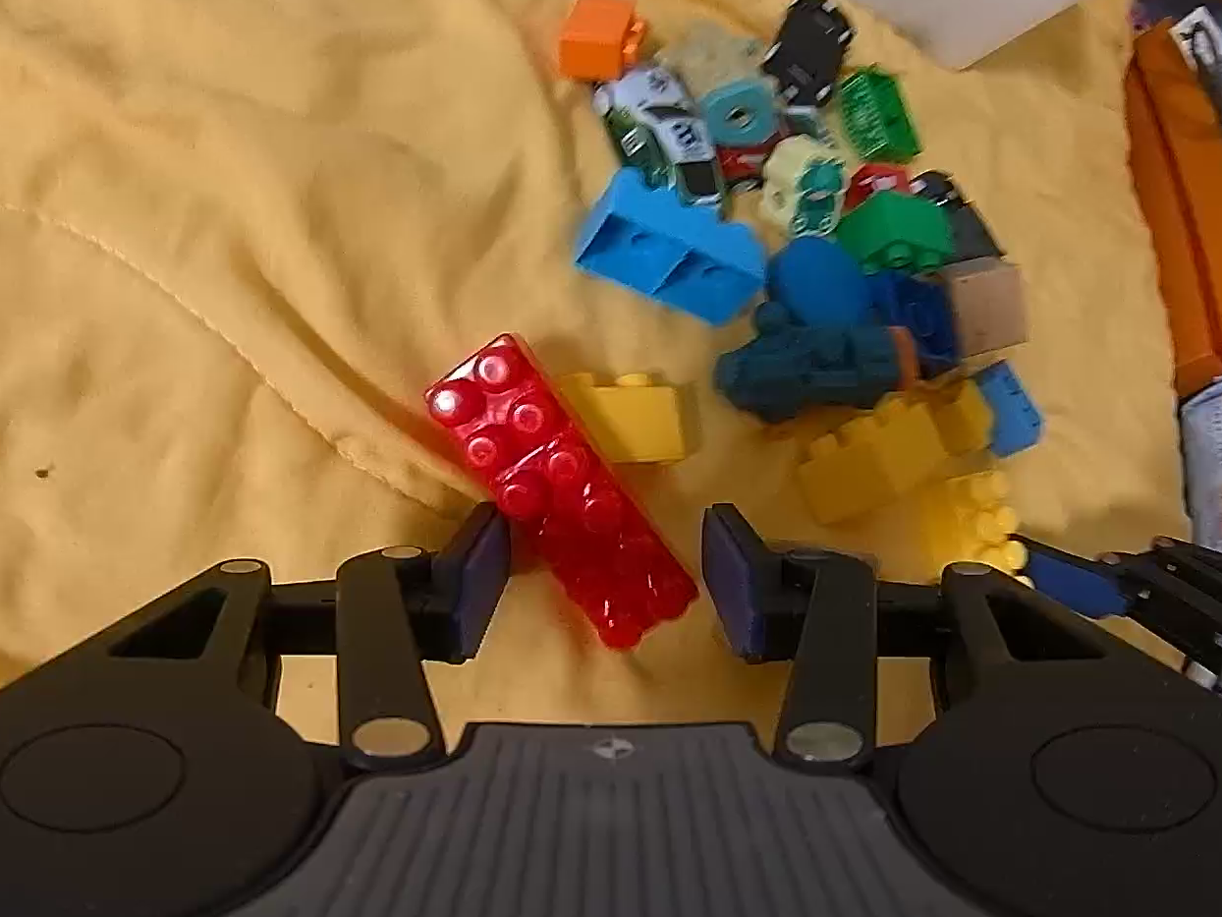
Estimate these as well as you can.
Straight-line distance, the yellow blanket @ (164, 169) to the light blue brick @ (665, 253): 0.133 meters.
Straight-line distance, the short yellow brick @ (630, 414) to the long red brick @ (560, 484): 0.036 meters.
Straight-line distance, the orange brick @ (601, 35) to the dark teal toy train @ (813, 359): 0.115 meters.
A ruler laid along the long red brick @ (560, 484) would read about 0.068 meters.
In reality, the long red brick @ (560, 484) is 0.023 meters wide.
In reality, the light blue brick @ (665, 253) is 0.029 meters wide.
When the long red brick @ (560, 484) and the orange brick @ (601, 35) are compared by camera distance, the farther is the orange brick.
